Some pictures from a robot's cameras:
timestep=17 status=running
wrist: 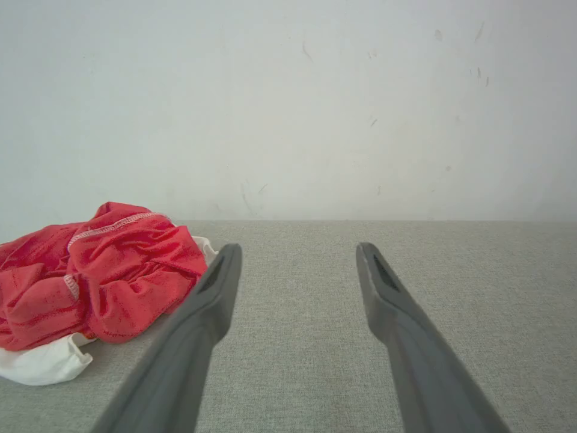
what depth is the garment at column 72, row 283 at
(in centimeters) I'd say 23.1cm.
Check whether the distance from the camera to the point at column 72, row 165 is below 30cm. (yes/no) No.
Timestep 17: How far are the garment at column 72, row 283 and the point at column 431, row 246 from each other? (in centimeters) Estimated: 38.2cm.
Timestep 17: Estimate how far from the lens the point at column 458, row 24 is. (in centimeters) Roughly 42.4cm.
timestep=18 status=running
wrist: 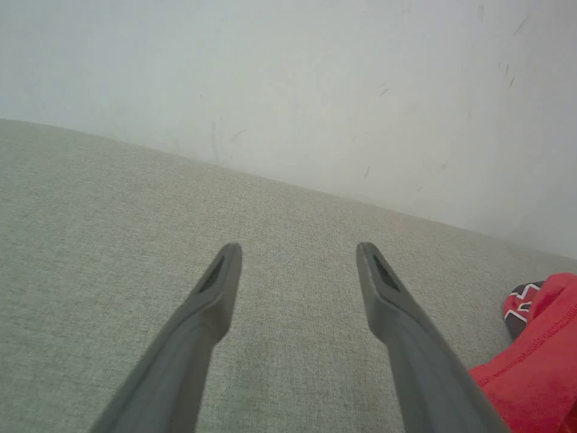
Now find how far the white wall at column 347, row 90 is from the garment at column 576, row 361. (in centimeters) ~40.4cm
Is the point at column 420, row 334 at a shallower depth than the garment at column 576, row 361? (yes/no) Yes.
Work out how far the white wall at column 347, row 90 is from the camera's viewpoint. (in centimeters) About 43.7cm from the camera.
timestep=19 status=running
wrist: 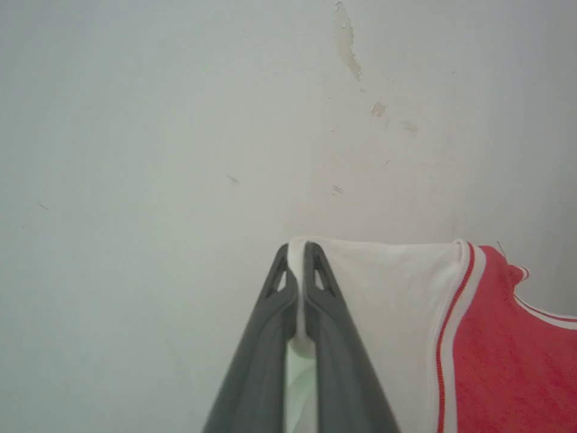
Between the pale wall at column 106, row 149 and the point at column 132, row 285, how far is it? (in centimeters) About 15.4cm, straight-line.
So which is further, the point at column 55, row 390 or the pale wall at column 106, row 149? It's the point at column 55, row 390.
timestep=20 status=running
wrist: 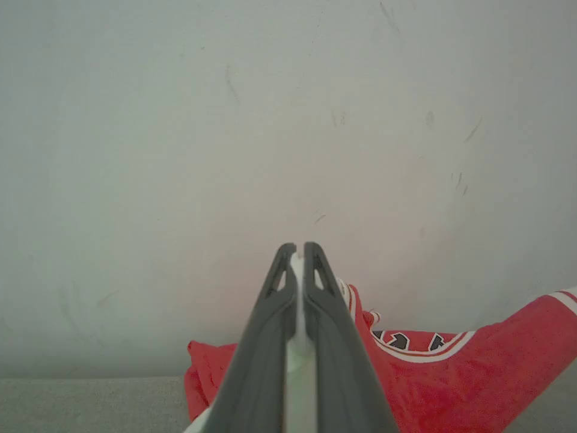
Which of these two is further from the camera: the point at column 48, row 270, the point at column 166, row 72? Probably the point at column 48, row 270.
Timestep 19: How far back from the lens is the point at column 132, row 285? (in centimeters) Around 34.8cm.
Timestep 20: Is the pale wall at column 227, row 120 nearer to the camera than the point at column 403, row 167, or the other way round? I'd say the pale wall at column 227, row 120.
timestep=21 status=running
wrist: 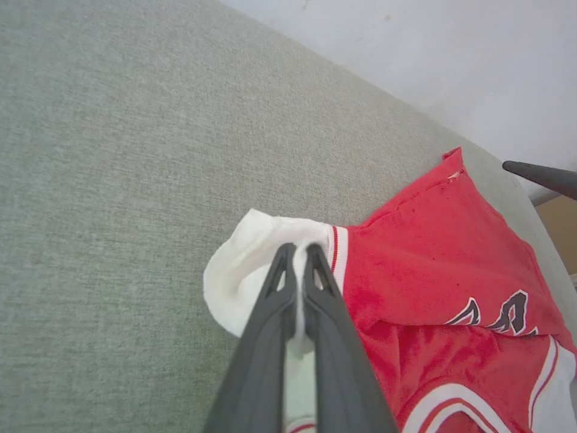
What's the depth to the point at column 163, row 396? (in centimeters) Maybe 12.3cm.
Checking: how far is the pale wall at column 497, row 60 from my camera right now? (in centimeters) Around 51.9cm.
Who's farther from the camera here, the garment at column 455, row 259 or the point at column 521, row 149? Farther: the point at column 521, row 149
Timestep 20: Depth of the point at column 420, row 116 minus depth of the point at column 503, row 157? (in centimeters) Roughly -4.7cm.
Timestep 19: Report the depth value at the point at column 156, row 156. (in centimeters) Roughly 30.6cm.
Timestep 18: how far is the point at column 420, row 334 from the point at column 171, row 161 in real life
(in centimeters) I'd say 33.0cm.
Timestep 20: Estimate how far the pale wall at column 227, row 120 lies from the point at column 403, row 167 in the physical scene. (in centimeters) I get 19.1cm.
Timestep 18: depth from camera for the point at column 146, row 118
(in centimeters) Roughly 47.7cm.
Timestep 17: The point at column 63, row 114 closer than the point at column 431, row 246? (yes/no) No.
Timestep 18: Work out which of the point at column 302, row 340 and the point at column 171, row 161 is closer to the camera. Pretty sure it's the point at column 302, row 340.
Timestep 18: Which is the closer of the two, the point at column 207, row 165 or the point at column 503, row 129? The point at column 207, row 165 is in front.
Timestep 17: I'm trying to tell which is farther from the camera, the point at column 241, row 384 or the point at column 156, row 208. Farther: the point at column 156, row 208
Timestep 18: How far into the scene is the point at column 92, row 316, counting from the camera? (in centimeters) Roughly 15.8cm from the viewpoint.
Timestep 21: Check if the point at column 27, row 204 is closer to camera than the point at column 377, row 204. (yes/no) Yes.
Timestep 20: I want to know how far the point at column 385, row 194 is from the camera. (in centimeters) Around 33.0cm.
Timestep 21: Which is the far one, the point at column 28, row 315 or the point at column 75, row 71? Farther: the point at column 75, row 71
